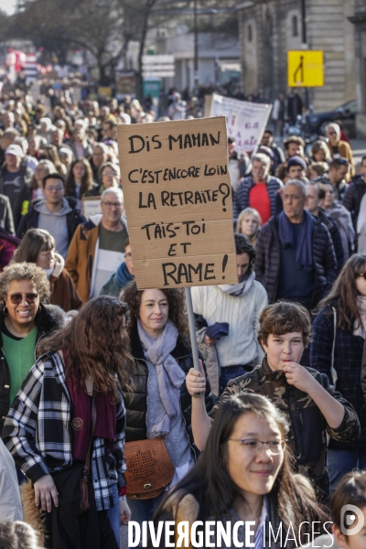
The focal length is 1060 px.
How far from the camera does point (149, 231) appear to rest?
4449mm

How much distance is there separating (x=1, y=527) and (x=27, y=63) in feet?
130

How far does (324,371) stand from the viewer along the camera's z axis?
5.41m

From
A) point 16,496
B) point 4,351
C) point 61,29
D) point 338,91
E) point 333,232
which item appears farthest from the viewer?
point 61,29

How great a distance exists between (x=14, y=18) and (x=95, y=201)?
59783 mm

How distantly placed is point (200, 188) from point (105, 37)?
60510mm

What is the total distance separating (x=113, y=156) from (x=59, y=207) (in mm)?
4055

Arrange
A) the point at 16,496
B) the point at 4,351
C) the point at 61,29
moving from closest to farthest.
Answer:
the point at 16,496
the point at 4,351
the point at 61,29

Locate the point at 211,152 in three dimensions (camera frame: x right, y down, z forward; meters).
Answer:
(0.12, -0.51, 4.46)

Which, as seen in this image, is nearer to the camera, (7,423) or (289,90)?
(7,423)

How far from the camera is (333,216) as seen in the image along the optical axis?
980 cm

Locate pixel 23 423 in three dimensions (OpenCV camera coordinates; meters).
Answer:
(-0.65, 0.60, 4.32)

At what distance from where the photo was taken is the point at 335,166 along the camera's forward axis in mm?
11641

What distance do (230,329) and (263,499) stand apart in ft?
10.7

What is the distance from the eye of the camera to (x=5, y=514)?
12.1ft

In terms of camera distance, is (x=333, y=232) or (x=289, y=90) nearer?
(x=333, y=232)

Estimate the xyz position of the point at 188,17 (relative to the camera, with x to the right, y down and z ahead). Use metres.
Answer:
(0.44, -18.80, 77.94)

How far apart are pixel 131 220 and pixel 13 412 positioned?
3.05 feet

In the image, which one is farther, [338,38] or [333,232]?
[338,38]

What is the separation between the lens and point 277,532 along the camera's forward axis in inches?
123

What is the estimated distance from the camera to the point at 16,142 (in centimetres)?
1421

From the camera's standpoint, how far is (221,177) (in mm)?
4434

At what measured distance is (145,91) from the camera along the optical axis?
159 ft
